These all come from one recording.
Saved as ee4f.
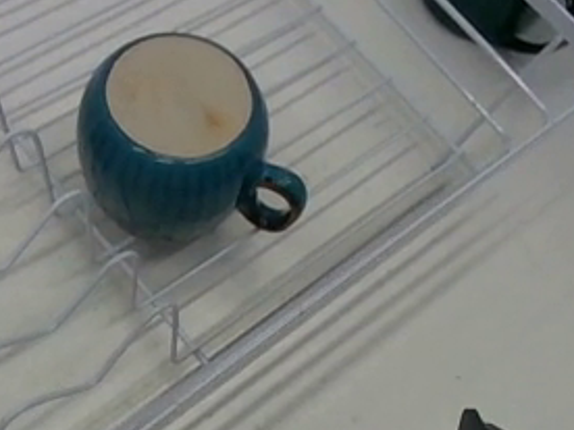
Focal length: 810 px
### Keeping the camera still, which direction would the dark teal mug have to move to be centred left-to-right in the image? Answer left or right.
right

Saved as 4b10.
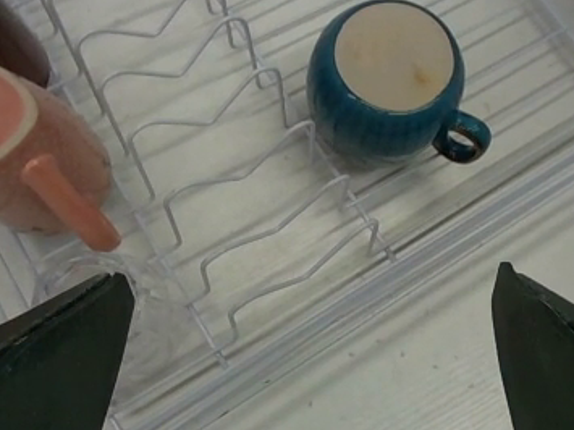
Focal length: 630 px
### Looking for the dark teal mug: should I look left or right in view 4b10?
right

